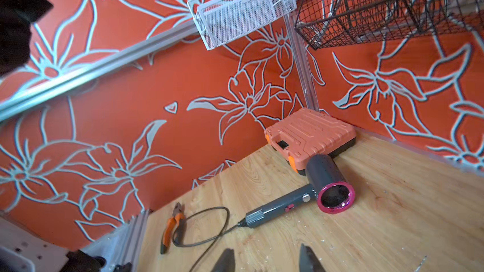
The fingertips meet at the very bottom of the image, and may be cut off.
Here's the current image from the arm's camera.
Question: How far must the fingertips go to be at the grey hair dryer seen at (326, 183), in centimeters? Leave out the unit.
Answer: 30.2

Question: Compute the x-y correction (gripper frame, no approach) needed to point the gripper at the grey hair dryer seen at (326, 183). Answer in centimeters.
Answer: 11.1 to the right; 13.6 down

